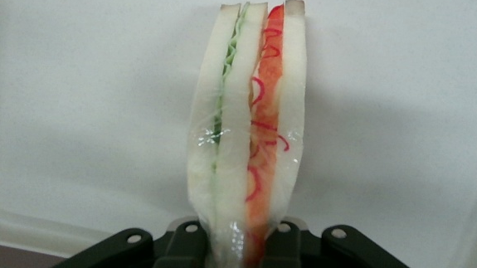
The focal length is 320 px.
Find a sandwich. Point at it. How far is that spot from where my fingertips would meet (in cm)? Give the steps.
Where the fingertips would meet: at (242, 202), depth: about 16.3 cm
Sandwich: at (249, 137), depth: about 11.8 cm
Ahead = object depth - fingertip depth = 11.8 - 16.3 = -4.5 cm
Right of the fingertips: about 0.6 cm
Down from the fingertips: about -3.9 cm
Distance = sqrt(ahead^2 + right^2 + down^2) = sqrt((-4.5)^2 + 0.6^2 + (-3.9)^2) = 6.0 cm
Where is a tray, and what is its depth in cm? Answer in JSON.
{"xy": [98, 46], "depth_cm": 20.8}
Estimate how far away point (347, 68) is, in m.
0.212
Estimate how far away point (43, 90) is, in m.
0.214
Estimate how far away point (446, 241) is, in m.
0.241
